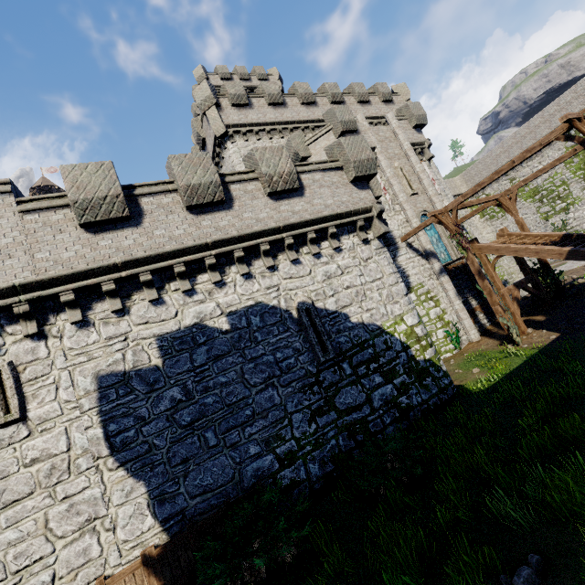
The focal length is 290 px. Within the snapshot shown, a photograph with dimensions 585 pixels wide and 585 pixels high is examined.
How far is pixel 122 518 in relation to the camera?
7.26 meters

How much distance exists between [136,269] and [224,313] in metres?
2.92

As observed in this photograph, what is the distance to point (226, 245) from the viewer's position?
9961 mm

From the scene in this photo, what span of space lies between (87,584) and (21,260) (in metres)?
7.97

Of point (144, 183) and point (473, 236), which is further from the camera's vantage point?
point (473, 236)

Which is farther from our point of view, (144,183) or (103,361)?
(144,183)

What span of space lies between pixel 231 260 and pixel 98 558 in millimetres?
8505

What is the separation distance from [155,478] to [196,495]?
1172mm

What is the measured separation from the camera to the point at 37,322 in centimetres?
779

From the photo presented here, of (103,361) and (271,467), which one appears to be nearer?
(103,361)

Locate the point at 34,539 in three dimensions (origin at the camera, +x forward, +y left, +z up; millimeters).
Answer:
(6617, 5842, -5594)

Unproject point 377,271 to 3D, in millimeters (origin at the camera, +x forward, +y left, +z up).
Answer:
(12344, -3607, 906)

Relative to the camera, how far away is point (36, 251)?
793 centimetres

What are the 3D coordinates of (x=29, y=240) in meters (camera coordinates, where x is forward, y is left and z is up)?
(7.96, 7.15, 1.40)

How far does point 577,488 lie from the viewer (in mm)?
4527

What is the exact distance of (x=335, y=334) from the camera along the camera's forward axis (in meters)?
10.8

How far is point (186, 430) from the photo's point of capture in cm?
827

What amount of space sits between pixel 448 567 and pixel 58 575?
8219 mm

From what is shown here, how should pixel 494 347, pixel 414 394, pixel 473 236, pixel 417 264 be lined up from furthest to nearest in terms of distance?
pixel 473 236 → pixel 417 264 → pixel 494 347 → pixel 414 394

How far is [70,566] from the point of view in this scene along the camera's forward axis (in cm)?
668

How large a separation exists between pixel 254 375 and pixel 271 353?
0.89m

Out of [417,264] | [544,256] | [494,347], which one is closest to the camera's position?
[544,256]

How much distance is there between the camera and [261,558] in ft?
18.3
